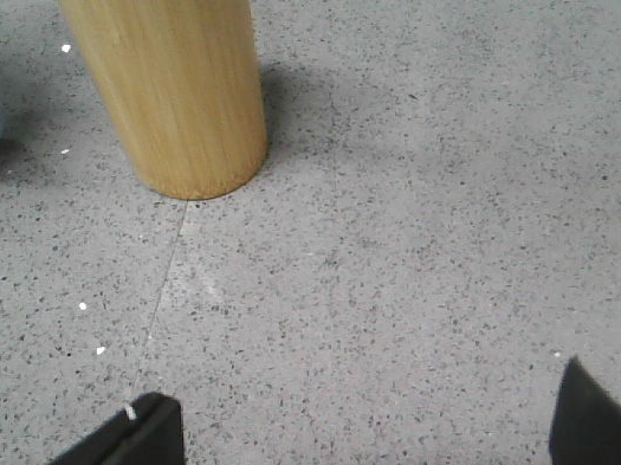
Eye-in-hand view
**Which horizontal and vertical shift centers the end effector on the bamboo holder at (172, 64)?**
81 mm to the left, then 65 mm up.

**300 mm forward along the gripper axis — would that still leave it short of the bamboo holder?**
No.

